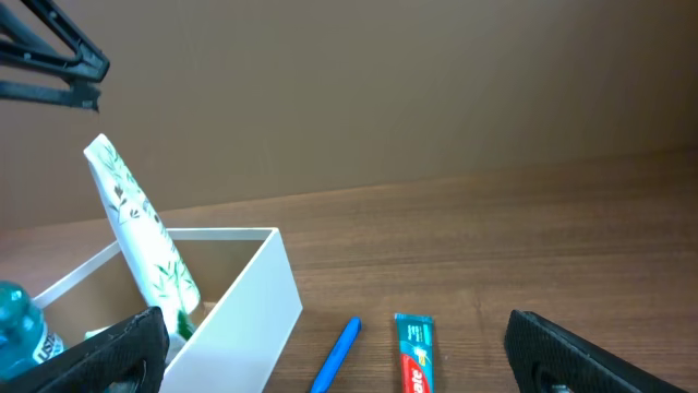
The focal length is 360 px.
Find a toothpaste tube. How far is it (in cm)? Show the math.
Pixel: (416, 325)
Edge pixels: (400, 353), (431, 352)
Apparent span = √((431 − 400)² + (353 − 352)²) = 31 px
True span ≈ 2.6 cm
Distance = focal length × true span / apparent span = 360 × 2.6 / 31 = 30.2 cm
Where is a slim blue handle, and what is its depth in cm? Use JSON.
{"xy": [333, 364], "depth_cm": 29.3}
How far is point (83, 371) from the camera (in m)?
0.064
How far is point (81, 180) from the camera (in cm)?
69.7
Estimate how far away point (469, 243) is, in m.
0.432
